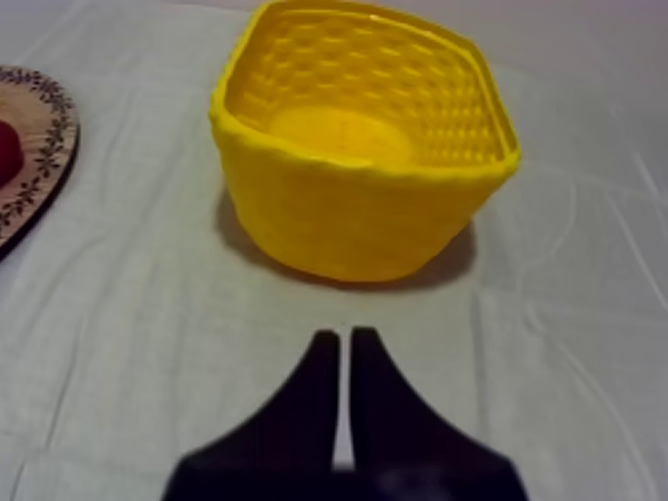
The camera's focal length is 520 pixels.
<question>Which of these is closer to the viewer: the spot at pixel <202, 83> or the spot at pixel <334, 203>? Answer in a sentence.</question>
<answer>The spot at pixel <334, 203> is nearer.</answer>
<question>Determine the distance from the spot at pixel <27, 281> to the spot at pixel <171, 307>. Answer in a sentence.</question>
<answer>The distance is about 10.2 centimeters.</answer>
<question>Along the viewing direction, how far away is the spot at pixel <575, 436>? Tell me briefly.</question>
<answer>Somewhere near 28.4 centimeters.</answer>
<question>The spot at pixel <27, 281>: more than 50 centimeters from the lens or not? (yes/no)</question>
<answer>No</answer>
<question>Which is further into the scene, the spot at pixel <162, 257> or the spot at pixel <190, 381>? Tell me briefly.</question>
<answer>Probably the spot at pixel <162, 257>.</answer>
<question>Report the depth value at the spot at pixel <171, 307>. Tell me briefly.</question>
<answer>30.3 centimeters.</answer>
